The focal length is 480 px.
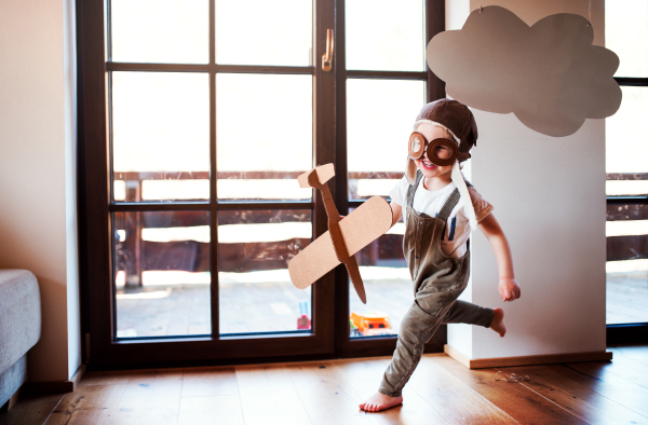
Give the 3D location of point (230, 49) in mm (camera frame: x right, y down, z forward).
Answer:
(-337, -590, 1717)

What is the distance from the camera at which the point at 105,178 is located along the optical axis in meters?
1.65

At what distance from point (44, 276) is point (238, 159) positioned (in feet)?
2.40

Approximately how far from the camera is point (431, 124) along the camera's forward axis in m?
1.31

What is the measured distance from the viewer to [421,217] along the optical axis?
1.36m

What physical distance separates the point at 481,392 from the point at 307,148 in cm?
102

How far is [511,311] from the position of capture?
1.71 meters

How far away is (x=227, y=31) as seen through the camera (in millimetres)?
1713

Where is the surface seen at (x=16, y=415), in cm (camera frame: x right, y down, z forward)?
(-85, 56, 132)

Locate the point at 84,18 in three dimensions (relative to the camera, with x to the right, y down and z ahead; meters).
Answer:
(-0.81, -0.66, 1.62)

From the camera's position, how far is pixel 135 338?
1.72m

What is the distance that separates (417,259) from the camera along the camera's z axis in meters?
1.41

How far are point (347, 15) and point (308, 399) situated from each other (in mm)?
1355

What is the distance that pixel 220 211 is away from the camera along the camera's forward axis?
1731 millimetres

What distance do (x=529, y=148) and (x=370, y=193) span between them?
0.59 m

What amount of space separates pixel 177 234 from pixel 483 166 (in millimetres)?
1114

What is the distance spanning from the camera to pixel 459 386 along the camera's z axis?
5.03 feet

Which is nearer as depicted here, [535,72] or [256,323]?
[535,72]

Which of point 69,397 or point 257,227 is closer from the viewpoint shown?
point 69,397

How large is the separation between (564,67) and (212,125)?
44.8 inches

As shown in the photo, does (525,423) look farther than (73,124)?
No
